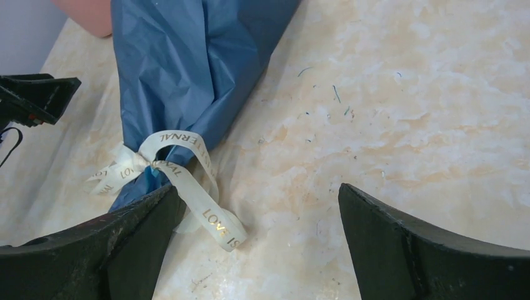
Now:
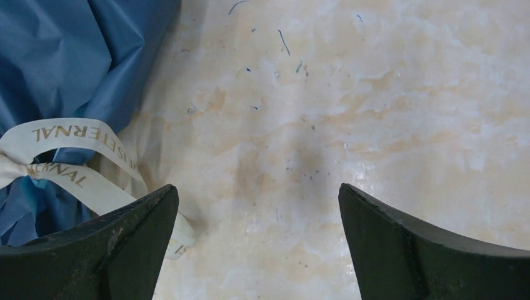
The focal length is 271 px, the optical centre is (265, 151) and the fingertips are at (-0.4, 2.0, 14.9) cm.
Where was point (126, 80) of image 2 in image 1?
[219, 110]
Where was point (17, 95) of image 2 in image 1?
[158, 118]
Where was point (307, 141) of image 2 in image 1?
[349, 168]
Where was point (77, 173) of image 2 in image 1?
[177, 168]
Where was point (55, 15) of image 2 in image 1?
[190, 72]
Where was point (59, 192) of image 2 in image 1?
[164, 179]
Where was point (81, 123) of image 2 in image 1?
[187, 134]
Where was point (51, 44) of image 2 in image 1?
[184, 90]
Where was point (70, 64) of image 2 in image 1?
[191, 102]
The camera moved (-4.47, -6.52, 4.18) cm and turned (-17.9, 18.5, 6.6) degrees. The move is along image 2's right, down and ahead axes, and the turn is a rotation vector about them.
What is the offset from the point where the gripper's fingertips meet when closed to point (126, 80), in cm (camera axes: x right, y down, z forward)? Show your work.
Same point in image 1: (219, 110)
Lens distortion: small
Corrected for the turn = (219, 110) rotated by (17.9, -18.5, -6.6) degrees = (97, 16)
Shift in y = 16 - 80 = -64 px
Pixels from centre = 16 - 151 = -135 px
Depth = (focal length · move down - pixels from centre · move ahead) / shift = (271 · (-6.52) - (-135) · 4.18) / (-64) = (-1766.92 - (-564.3)) / (-64) = -1202.62 / (-64) = 18.8 cm
Right of the camera = (x - centre x) · depth / focal length = (126 - 265) · 18.8 / 271 = -9.6 cm
Down from the camera = (y - centre y) · depth / focal length = (80 - 151) · 18.8 / 271 = -4.9 cm
Offset = (right, down, depth) - fingertips = (-9.6, -4.9, 18.8) - (-0.4, 2.0, 14.9) = (-9.2, -6.9, 3.9) cm
Between the fingers? no
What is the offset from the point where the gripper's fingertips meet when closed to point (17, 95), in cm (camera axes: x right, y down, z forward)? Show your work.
Same point in image 1: (158, 118)
Lens distortion: small
Corrected for the turn = (158, 118) rotated by (17.9, -18.5, -6.6) degrees = (8, 29)
Shift in y = 29 - 95 = -66 px
Pixels from centre = 29 - 151 = -122 px
Depth = (focal length · move down - pixels from centre · move ahead) / shift = (271 · (-6.52) - (-122) · 4.18) / (-66) = (-1766.92 - (-509.96)) / (-66) = -1256.96 / (-66) = 19.0 cm
Right of the camera ≈ -17.6 cm
Down from the camera ≈ -4.0 cm
Offset = (right, down, depth) - fingertips = (-17.6, -4.0, 19.0) - (-0.4, 2.0, 14.9) = (-17.2, -6.0, 4.1) cm
Between the fingers? no
